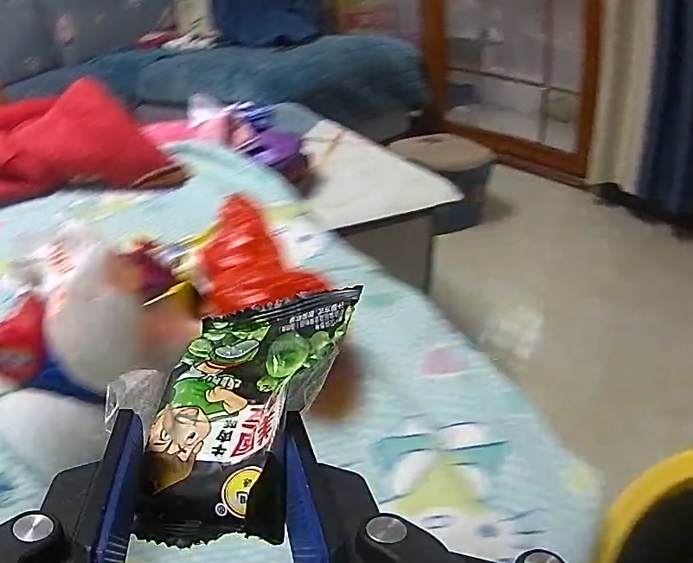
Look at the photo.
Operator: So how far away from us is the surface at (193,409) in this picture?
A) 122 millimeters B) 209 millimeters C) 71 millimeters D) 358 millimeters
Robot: A
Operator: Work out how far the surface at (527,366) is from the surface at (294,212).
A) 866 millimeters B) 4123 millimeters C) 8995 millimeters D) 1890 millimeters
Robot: A
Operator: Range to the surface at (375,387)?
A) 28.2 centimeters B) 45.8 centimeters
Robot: A
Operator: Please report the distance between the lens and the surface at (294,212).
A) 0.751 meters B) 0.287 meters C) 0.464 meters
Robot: C
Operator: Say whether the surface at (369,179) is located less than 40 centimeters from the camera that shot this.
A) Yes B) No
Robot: B
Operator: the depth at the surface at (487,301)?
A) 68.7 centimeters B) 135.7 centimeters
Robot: B
